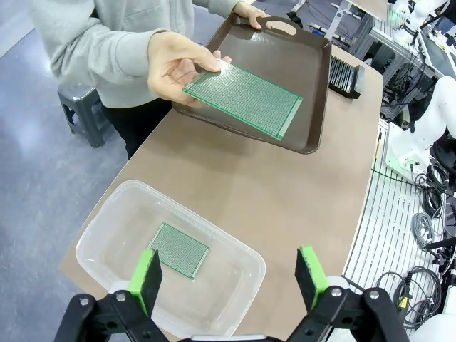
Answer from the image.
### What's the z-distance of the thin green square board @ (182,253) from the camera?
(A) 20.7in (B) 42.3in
A

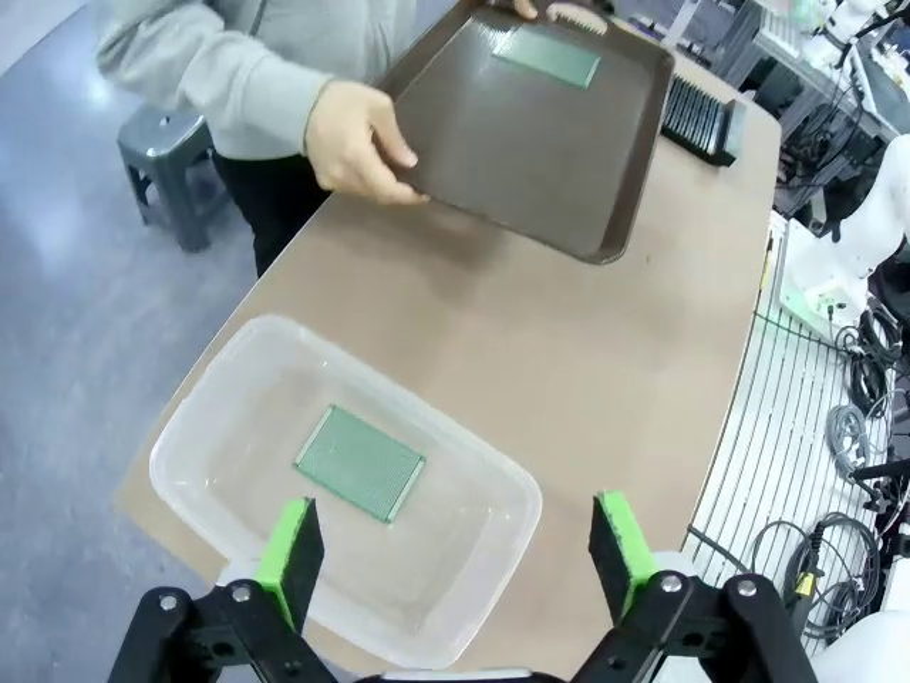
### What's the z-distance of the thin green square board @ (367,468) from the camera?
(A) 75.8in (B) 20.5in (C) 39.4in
B

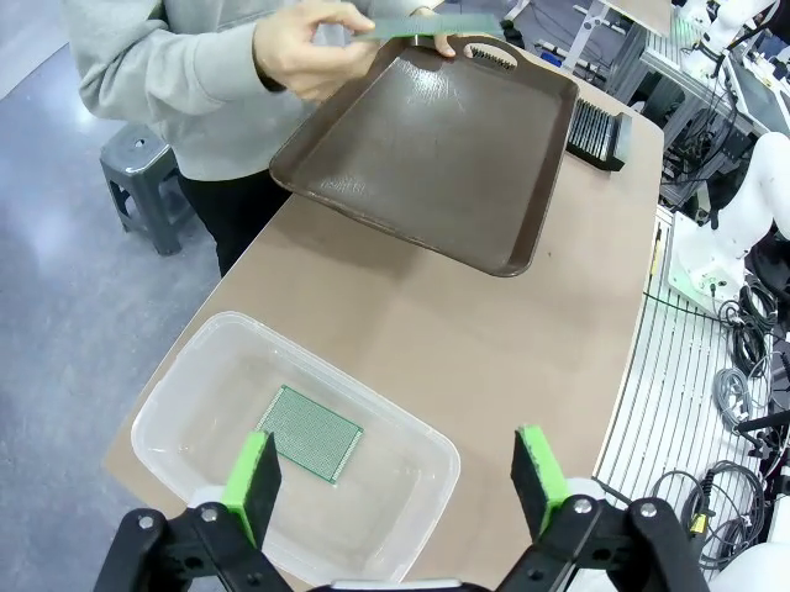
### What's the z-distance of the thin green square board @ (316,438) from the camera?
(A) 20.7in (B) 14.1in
A

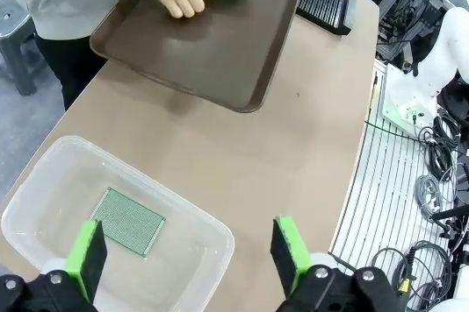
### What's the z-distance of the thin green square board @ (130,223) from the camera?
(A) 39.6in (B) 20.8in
B

